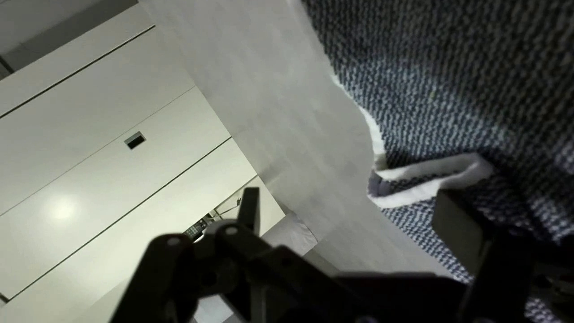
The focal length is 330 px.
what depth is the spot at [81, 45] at Close to 175 centimetres.
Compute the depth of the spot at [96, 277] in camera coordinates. Looks like 186 centimetres.
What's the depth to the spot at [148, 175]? Depth: 188 centimetres.
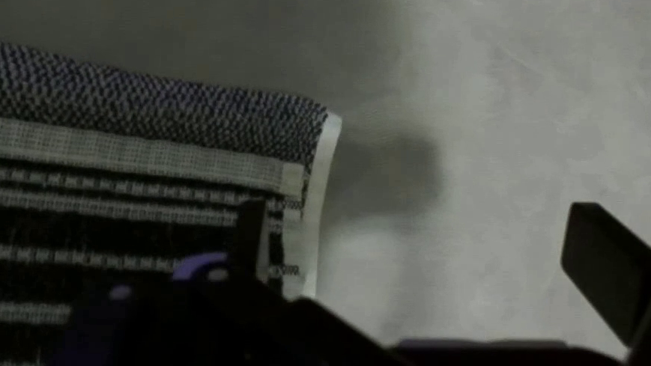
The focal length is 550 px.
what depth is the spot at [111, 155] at Close to 20 centimetres.
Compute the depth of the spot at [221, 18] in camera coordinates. Looks like 24 centimetres.
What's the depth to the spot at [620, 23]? Depth: 34 centimetres.
